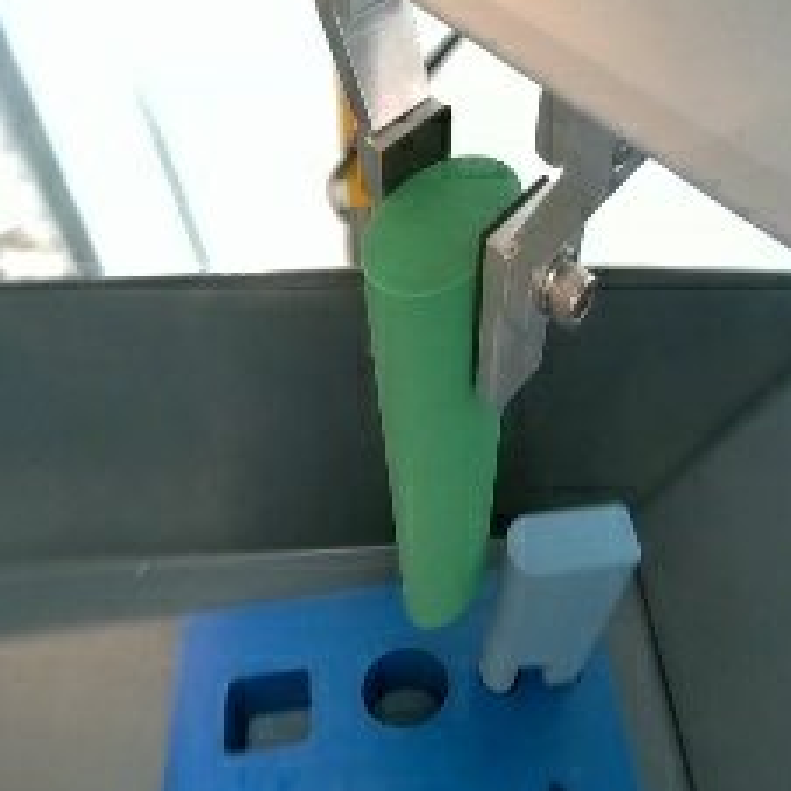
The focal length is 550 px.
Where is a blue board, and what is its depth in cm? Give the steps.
Position in the image: (488, 761)
Endpoints: (173, 728), (621, 728)
Size in the image = 621 - 173 = 448 px
True size ≈ 22.9 cm
Distance = focal length × true size / size in the image = 550 × 22.9 / 448 = 28.1 cm
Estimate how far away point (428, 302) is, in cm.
12.3
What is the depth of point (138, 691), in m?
0.328
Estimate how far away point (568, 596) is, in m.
0.225
